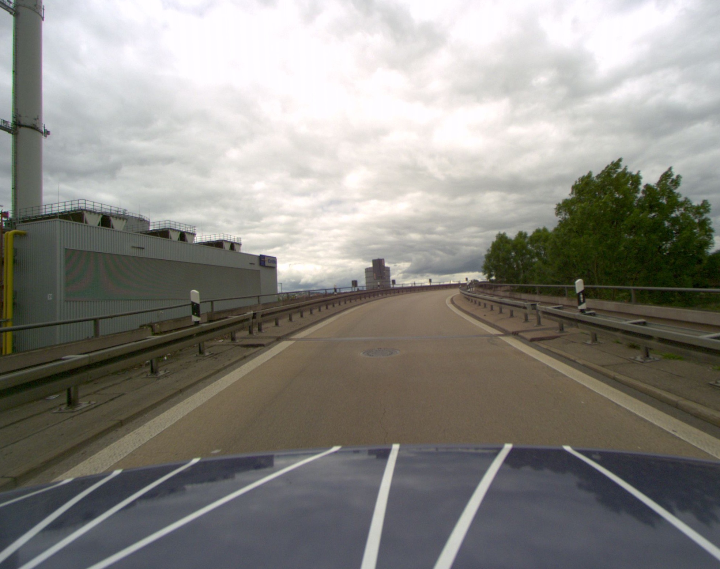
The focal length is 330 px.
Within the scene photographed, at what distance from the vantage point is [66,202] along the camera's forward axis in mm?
38564

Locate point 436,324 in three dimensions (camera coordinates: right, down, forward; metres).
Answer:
(2.91, 1.50, 12.07)

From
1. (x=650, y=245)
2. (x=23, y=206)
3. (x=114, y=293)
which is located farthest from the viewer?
(x=23, y=206)

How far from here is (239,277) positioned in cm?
5752

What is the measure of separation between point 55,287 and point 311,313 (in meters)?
32.2

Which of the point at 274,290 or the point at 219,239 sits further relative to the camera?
the point at 274,290

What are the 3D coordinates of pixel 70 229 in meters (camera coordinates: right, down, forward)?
(-27.41, -5.28, 35.37)

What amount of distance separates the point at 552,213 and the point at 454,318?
20.8 feet

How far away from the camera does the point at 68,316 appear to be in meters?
34.9

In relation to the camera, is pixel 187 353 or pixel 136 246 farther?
pixel 136 246

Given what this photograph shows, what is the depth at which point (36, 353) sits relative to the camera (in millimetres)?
34963

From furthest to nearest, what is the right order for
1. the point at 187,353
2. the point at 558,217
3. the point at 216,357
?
1. the point at 558,217
2. the point at 216,357
3. the point at 187,353

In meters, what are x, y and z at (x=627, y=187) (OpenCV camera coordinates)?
(10.17, -3.64, 11.42)

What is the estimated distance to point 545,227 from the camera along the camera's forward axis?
2750cm

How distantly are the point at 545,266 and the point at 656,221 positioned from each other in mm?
15008

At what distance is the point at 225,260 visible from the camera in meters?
54.9

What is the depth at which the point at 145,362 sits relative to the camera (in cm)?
517

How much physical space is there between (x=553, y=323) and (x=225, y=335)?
716cm

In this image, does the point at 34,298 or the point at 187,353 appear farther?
the point at 34,298

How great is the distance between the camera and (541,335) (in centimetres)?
814

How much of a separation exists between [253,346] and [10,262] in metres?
39.7

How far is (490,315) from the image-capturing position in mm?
13205

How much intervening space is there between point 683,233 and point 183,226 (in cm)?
5328
